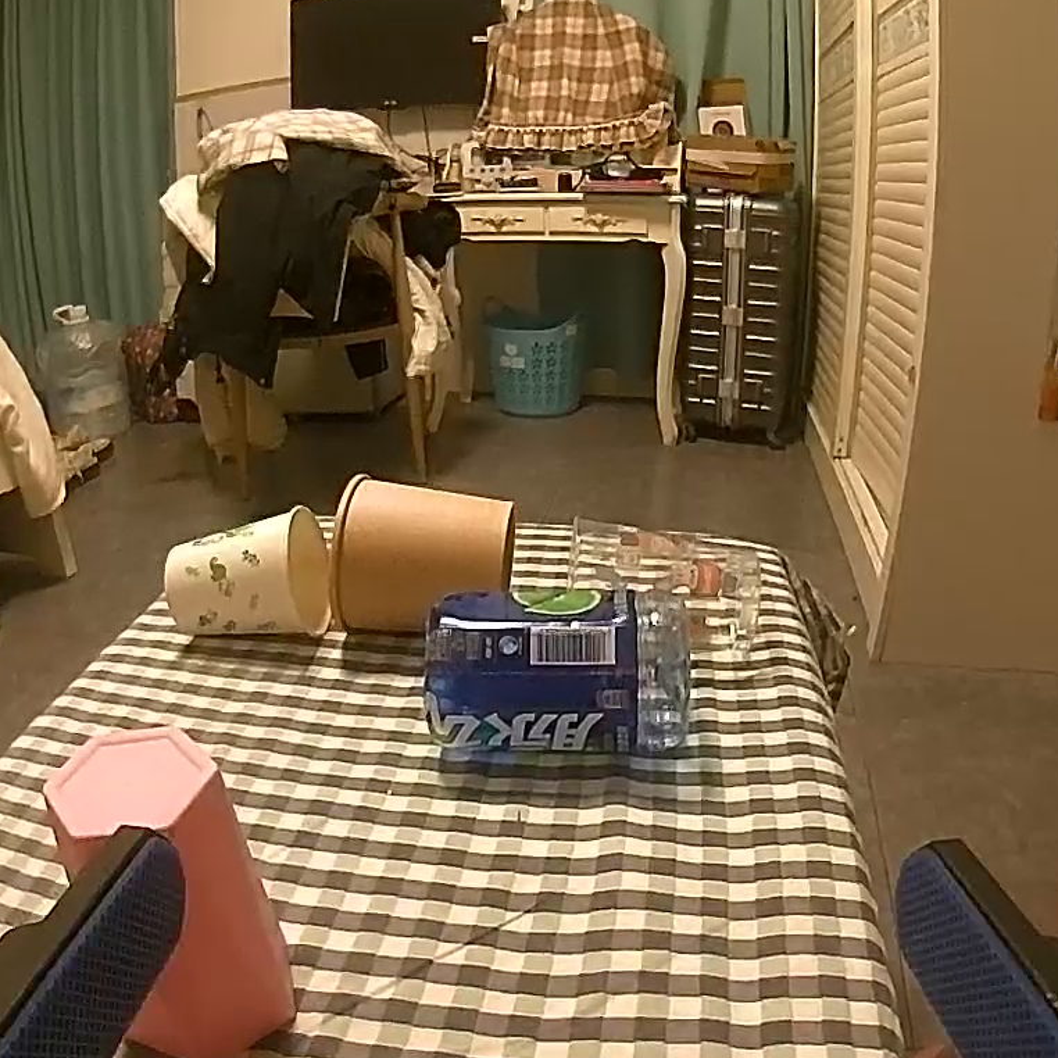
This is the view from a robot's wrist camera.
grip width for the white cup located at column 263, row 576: 2.3 inches
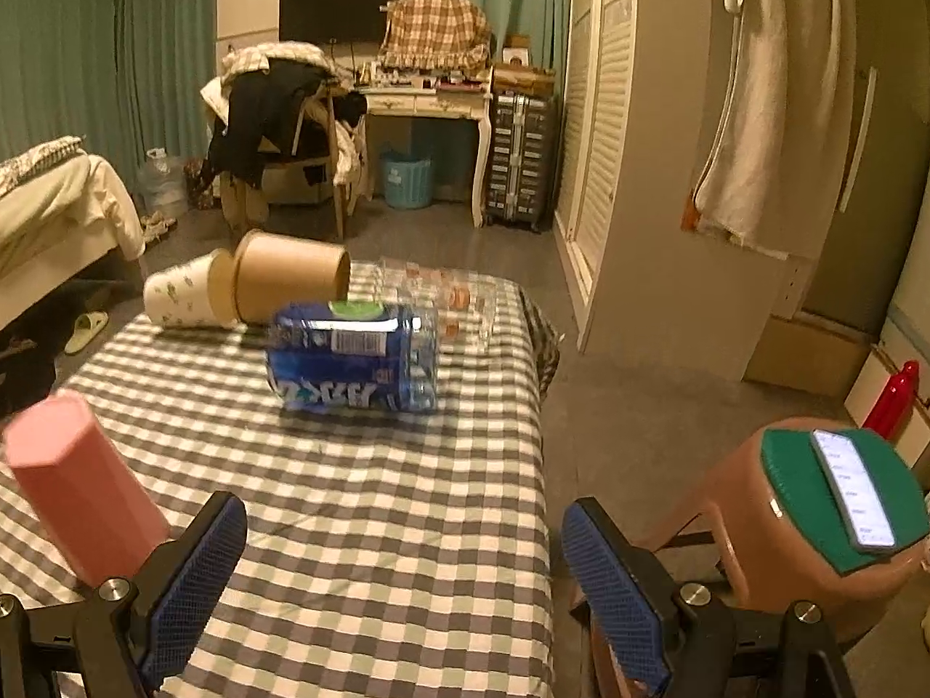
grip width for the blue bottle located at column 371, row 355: 2.7 inches
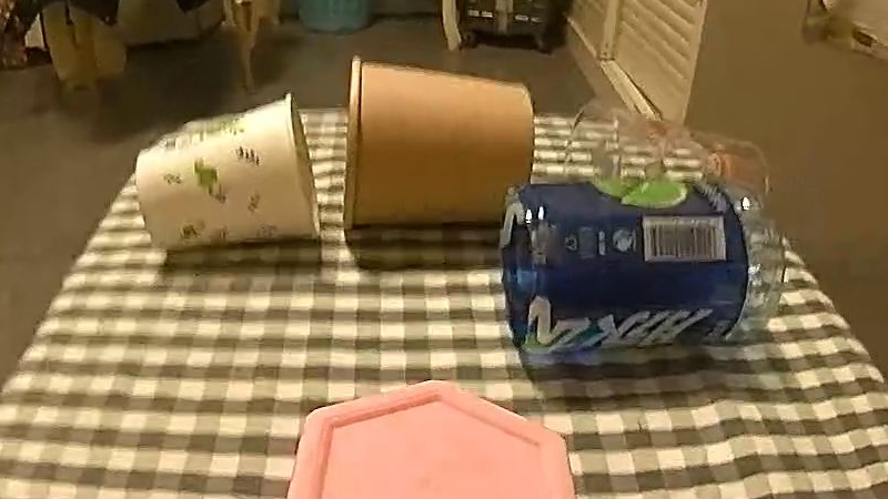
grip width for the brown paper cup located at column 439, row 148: 3.4 inches
